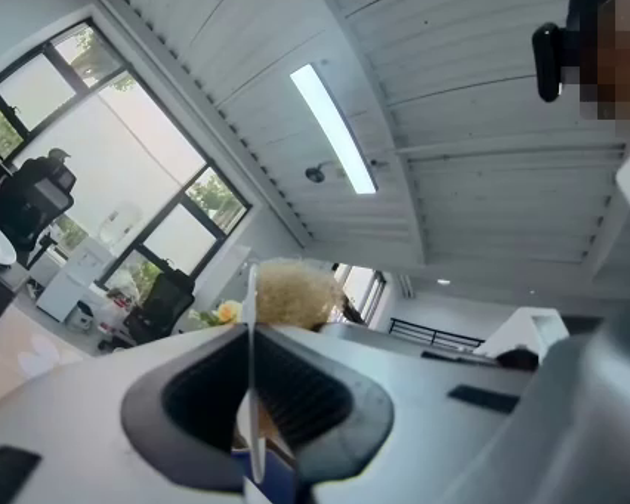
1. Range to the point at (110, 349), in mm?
approximately 1460 mm
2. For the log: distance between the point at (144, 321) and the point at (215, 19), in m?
approximately 2.912 m
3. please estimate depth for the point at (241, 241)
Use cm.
approximately 291.1 cm
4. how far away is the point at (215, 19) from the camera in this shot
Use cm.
approximately 118.9 cm
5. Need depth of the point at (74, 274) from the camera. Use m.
approximately 1.189 m
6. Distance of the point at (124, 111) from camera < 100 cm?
no
